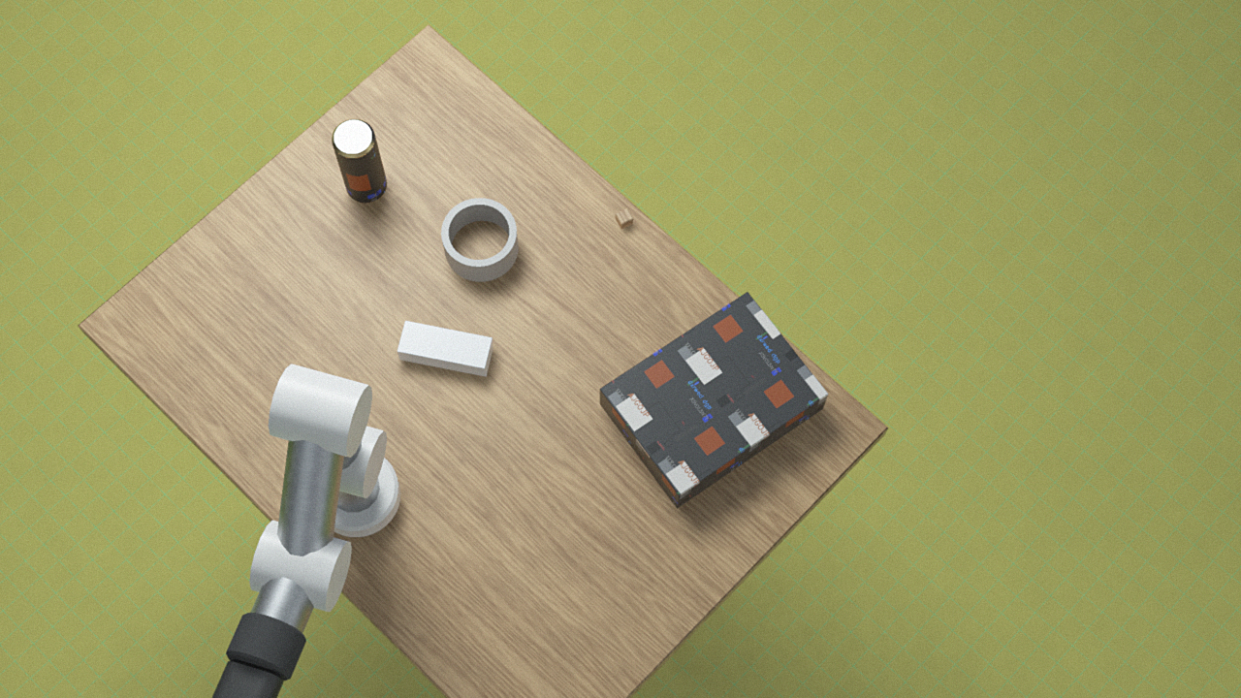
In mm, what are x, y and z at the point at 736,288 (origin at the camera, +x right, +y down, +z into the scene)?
(204, -107, 3146)

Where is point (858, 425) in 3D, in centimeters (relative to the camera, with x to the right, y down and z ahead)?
(29.0, 9.3, 217.5)

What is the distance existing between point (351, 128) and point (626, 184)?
1.106 m

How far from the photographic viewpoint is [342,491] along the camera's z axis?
201.5 centimetres

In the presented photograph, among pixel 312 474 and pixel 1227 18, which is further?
pixel 1227 18

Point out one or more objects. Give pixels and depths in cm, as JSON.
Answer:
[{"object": "can", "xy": [360, 160], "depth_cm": 216.4}, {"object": "block", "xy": [445, 348], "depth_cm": 217.5}]

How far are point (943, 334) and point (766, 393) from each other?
1066 millimetres

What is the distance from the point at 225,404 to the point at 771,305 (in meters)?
1.223

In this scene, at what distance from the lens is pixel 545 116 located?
10.712 feet

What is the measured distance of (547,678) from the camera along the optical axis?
81.15 inches

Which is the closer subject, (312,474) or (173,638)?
(312,474)

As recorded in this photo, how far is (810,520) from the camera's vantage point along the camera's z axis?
299.5 centimetres

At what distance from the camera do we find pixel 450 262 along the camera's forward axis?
2.227 metres

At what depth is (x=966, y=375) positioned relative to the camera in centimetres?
309.0

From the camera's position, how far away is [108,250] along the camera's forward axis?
316.2 centimetres

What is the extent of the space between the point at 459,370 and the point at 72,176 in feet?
4.376

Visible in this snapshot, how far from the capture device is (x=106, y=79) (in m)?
3.285

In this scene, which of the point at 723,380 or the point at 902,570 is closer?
the point at 723,380
